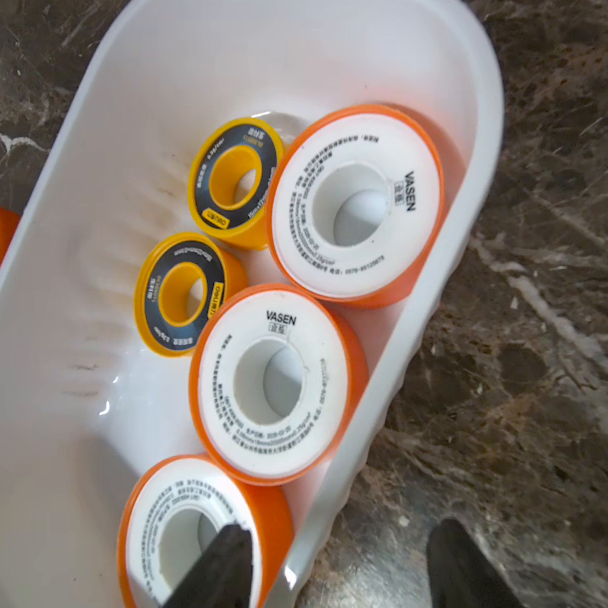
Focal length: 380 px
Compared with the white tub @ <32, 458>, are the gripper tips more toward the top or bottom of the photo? Bottom
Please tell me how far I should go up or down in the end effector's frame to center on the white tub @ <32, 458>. 5.7 centimetres down
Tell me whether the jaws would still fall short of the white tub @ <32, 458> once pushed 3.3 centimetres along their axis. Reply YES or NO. YES
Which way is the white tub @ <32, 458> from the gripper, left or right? Left
